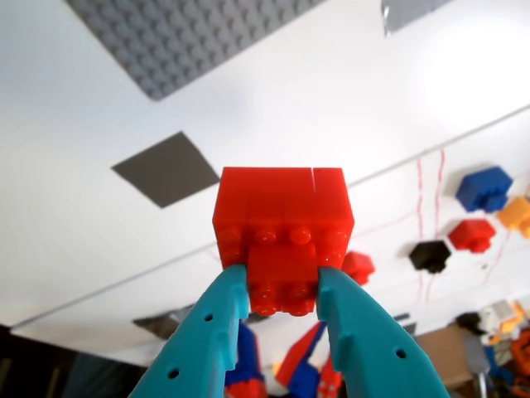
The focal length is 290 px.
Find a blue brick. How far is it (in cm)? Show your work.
Location: (483, 190)
Opposite edges: (484, 170), (484, 210)
Span in the image = 210 − 170 = 40 px
True span ≈ 3.5 cm
Depth = focal length × true span ÷ span in the image = 290 × 3.5 ÷ 40 = 25.4 cm
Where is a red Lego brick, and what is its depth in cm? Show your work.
Location: (472, 235)
Opposite edges: (472, 220), (472, 251)
Span in the image = 251 − 220 = 31 px
True span ≈ 3.3 cm
Depth = focal length × true span ÷ span in the image = 290 × 3.3 ÷ 31 = 30.9 cm
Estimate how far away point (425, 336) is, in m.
0.608
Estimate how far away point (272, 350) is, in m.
0.534
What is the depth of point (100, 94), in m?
0.149
